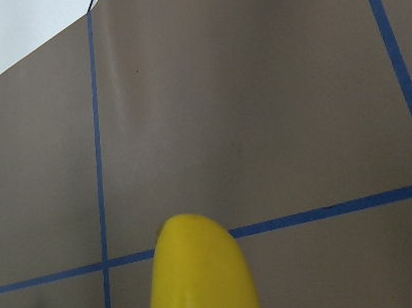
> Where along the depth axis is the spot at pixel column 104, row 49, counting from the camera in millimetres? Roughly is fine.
686
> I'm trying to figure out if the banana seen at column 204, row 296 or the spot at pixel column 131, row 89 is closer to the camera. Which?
banana seen at column 204, row 296
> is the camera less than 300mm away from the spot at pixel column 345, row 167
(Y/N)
N
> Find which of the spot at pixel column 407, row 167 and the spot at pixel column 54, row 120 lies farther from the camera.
spot at pixel column 54, row 120
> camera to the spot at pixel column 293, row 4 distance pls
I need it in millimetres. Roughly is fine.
507
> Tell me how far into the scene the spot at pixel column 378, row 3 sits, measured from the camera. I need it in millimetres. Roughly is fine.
453
